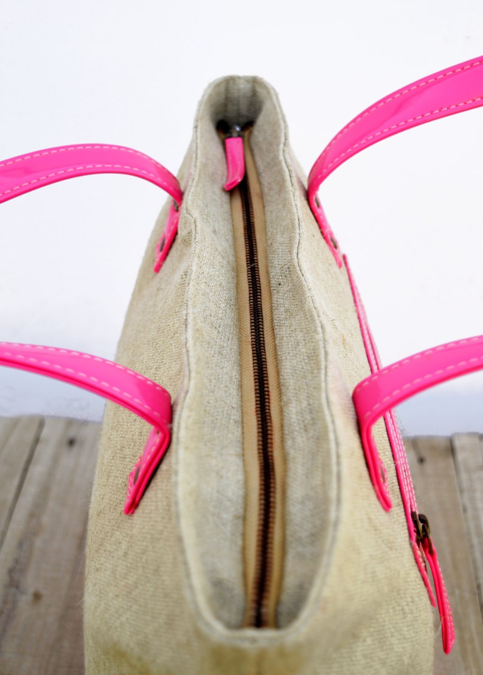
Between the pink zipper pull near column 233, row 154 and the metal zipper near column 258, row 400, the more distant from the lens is the pink zipper pull.
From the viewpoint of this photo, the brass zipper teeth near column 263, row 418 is 40.7 centimeters away.
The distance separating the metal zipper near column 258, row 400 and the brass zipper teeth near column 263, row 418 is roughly 1.1 centimeters.
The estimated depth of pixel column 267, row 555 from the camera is 35.9 centimeters.
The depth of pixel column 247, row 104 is 58.1 centimeters.
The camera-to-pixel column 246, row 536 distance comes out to 36.8 centimeters.
